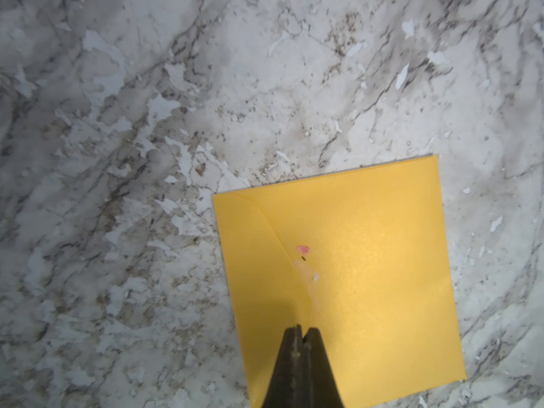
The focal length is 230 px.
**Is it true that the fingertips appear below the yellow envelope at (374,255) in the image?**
Yes.

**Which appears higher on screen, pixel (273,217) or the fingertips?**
Pixel (273,217) is higher in the photo.

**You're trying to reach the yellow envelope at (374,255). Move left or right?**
My answer: right.

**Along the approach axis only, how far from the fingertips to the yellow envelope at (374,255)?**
28 mm ahead.

